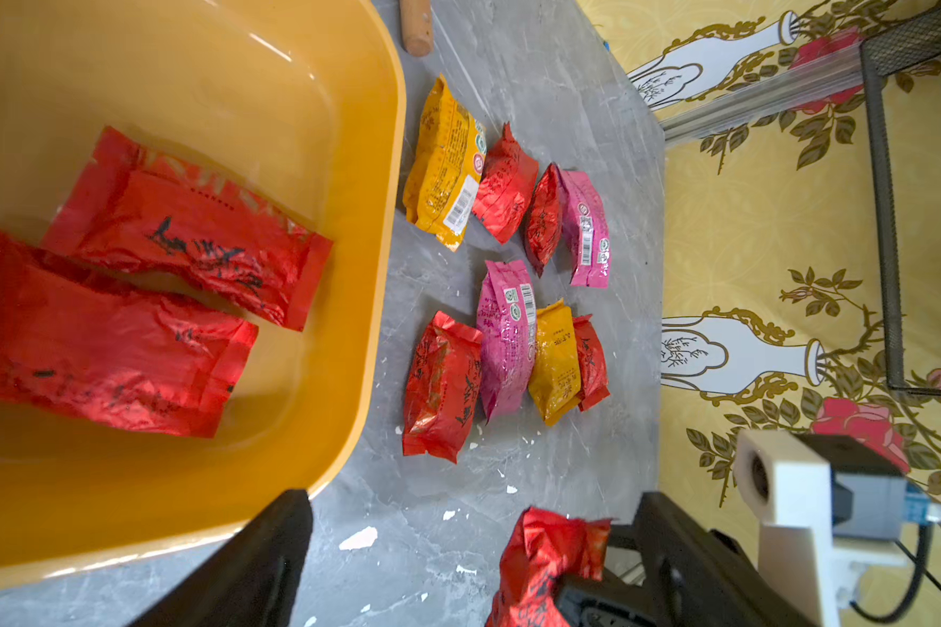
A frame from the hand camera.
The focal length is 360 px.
The forward distance from the fingertips along the tool axis to the wooden handle is 259 millimeters.
Horizontally, the wooden handle is offset from the gripper to the left.
The yellow tea bag near (441,187) is located 210 millimeters from the end effector's fingertips.
